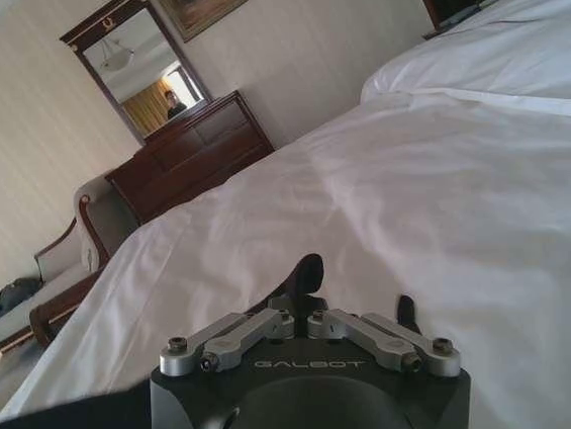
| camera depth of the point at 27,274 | 140.4 inches |
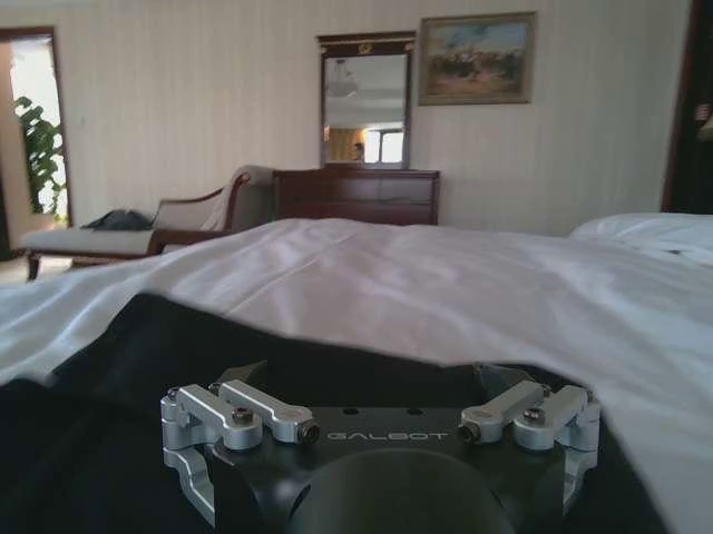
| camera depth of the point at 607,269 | 25.0 inches |
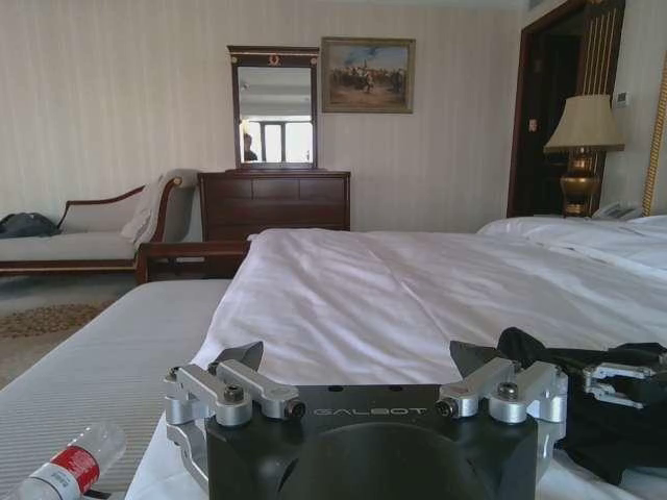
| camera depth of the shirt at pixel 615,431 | 15.8 inches |
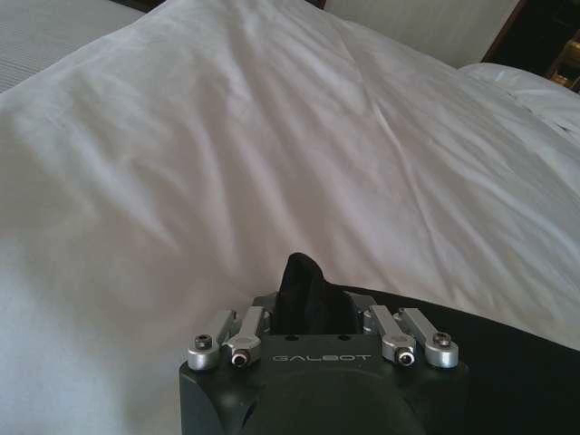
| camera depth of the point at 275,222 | 10.6 inches |
